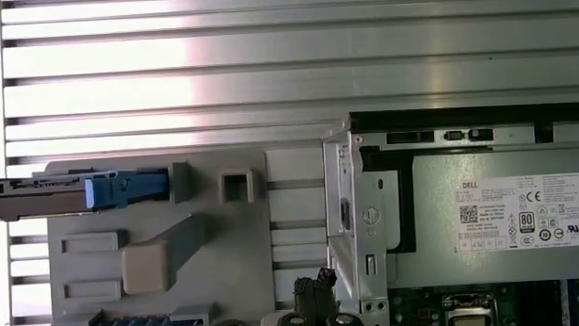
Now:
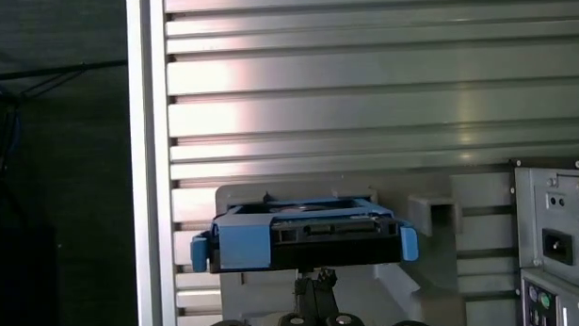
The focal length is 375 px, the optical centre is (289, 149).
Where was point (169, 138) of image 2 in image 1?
[5, 118]
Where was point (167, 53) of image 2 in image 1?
[2, 38]
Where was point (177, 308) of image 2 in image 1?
[11, 277]
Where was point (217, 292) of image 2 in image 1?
[46, 261]
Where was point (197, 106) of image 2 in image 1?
[31, 89]
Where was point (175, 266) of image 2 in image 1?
[10, 237]
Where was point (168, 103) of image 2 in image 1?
[5, 85]
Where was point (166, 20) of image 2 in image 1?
[2, 7]
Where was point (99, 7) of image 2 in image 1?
hidden
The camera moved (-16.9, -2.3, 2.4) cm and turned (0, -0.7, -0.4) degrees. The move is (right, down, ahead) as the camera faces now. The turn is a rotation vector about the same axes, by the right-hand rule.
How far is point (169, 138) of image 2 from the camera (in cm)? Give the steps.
In image 1: (5, 118)
Lens distortion: small
With the camera's turn undone = (5, 118) rotated by (0, 0.7, 0.4) degrees = (12, 116)
Disparity in x = 12 - 169 = -157 px
Pixels from centre = 12 - 289 = -277 px
Depth = (focal length · move right - pixels from centre · move ahead) / disparity = (375 · (-16.9) - (-277) · 2.4) / (-157) = (-6337.5 - (-664.8)) / (-157) = -5672.7 / (-157) = 36.1 cm
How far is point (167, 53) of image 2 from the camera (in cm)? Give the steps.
In image 1: (2, 38)
Lens distortion: small
With the camera's turn undone = (2, 38) rotated by (0, 0.7, 0.4) degrees = (10, 37)
Disparity in x = 10 - 167 = -157 px
Pixels from centre = 10 - 289 = -279 px
Depth = (focal length · move right - pixels from centre · move ahead) / disparity = (375 · (-16.9) - (-279) · 2.4) / (-157) = (-6337.5 - (-669.6)) / (-157) = -5667.9 / (-157) = 36.1 cm
